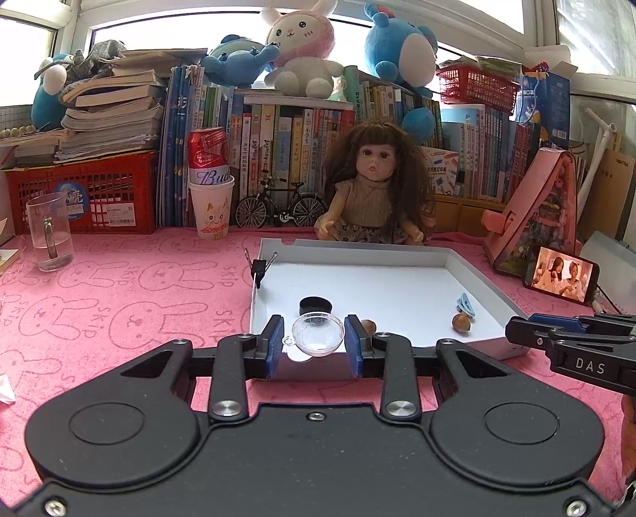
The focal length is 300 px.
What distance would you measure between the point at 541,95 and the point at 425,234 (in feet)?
1.882

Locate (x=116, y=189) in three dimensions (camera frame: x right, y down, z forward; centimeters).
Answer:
(-36.2, -11.2, 44.3)

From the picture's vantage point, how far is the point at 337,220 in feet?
1.664

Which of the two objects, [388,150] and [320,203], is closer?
[388,150]

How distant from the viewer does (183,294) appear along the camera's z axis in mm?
320

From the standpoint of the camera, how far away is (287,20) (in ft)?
1.663

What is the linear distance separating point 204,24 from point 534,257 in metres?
0.891

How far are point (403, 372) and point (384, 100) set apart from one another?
2.023 ft

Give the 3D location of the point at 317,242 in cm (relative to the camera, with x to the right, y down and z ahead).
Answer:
(0.1, -1.1, 42.7)

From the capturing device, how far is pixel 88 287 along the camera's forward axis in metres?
0.295

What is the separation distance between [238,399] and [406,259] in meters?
0.419

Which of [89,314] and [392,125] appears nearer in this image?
[89,314]

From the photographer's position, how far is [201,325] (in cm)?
27.4

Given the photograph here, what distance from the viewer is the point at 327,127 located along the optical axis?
53.9 centimetres

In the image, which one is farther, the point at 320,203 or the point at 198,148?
the point at 320,203

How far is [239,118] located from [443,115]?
510 millimetres

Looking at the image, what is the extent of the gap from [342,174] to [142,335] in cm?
39.7

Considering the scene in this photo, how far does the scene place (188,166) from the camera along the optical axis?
43.6 centimetres

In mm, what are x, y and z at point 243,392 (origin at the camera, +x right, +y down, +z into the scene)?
(-19, 36, 67)

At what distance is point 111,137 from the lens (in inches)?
15.69

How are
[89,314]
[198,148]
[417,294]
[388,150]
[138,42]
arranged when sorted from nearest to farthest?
1. [89,314]
2. [417,294]
3. [198,148]
4. [388,150]
5. [138,42]

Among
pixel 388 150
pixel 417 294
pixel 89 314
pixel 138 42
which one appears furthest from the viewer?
pixel 138 42

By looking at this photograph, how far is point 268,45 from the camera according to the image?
1.513 ft
